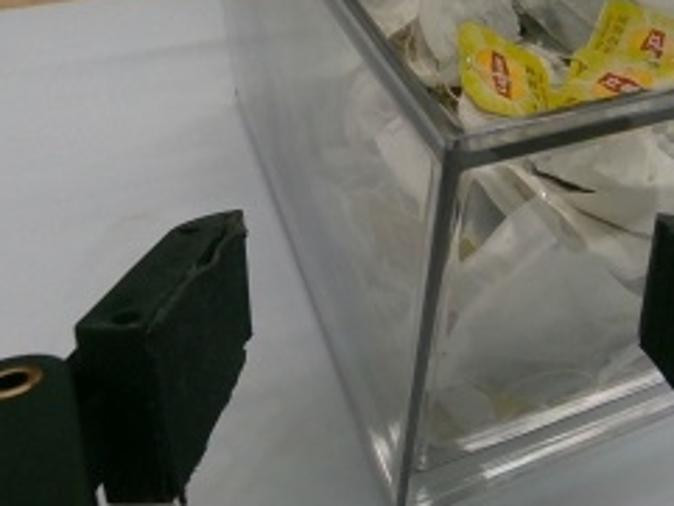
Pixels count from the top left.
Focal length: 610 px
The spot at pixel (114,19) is 0 mm above the table.
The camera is 153 mm above the table.
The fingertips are 68 mm off the table.
